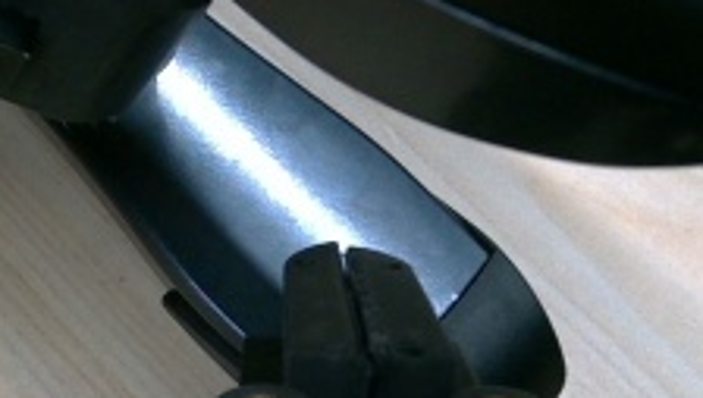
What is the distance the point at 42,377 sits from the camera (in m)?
0.116

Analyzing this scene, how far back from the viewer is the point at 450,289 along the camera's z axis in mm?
120

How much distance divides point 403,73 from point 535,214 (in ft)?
0.350

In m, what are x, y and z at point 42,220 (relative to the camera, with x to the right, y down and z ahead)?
(-0.061, 0.004, 0.130)

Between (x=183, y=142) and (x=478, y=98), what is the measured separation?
90 millimetres

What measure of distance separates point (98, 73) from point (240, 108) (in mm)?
53

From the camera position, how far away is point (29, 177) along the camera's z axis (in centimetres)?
13.4

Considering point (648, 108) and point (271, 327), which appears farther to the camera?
point (271, 327)

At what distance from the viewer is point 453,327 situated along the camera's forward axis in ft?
0.385

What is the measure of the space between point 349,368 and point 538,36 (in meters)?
0.032

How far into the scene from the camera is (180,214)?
0.394ft

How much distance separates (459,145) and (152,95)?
6.6 cm

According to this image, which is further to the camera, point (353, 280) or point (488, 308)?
point (488, 308)

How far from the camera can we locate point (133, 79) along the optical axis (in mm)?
83

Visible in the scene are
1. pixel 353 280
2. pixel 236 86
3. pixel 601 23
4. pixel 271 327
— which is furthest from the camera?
pixel 236 86

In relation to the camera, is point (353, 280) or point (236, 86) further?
point (236, 86)

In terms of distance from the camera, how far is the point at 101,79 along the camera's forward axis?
0.264ft

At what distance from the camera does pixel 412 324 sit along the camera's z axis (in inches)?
2.64

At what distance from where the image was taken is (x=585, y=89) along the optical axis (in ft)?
0.134

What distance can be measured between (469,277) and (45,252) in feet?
0.263

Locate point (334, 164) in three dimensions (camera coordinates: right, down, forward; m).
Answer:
(-0.004, -0.006, 0.129)

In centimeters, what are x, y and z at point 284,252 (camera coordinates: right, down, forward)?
(-1.2, 0.9, 11.9)

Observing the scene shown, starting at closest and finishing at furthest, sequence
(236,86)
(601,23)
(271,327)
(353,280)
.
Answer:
(601,23) → (353,280) → (271,327) → (236,86)
